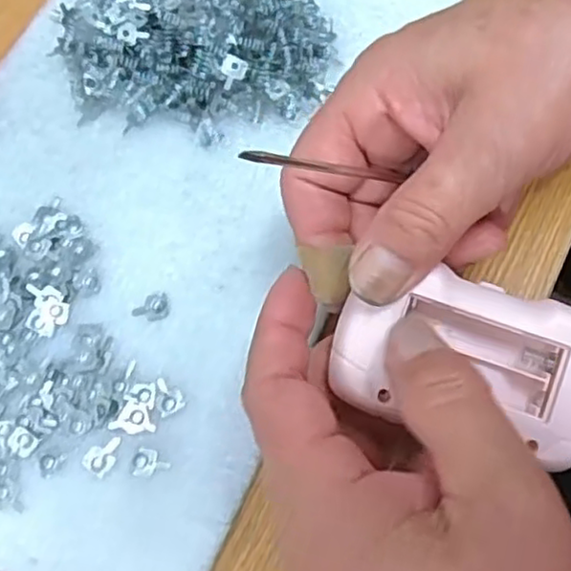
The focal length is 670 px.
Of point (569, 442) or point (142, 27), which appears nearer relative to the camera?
point (569, 442)

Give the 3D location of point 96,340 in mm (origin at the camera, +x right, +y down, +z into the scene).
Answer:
(-72, 21, 269)

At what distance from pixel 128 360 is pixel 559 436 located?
15.7cm

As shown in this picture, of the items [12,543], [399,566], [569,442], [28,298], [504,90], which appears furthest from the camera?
[28,298]

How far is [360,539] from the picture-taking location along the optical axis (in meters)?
0.16

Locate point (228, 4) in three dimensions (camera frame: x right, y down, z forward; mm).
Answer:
(-25, -125, 298)

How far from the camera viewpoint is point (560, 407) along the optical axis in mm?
205

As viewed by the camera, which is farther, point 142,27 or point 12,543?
point 142,27

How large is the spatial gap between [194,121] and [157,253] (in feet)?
0.20

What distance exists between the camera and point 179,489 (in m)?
0.25

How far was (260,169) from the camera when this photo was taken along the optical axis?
28.4 cm

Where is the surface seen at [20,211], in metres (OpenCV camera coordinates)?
(-0.111, -0.032, 0.294)

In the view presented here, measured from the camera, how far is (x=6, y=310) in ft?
0.91

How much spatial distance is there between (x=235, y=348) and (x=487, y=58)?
0.462 feet

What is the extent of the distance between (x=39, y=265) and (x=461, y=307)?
0.17m

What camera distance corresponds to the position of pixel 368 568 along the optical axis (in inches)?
6.22

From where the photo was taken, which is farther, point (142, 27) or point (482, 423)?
point (142, 27)

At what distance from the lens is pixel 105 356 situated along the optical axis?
0.873 feet

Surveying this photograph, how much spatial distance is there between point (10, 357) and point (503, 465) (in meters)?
0.19

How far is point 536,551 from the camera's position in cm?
15.1

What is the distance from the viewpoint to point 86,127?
0.30 m

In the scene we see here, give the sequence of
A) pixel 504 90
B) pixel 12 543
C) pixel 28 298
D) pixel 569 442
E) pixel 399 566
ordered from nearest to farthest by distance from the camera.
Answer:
pixel 399 566 < pixel 504 90 < pixel 569 442 < pixel 12 543 < pixel 28 298

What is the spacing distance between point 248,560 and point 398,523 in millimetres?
100
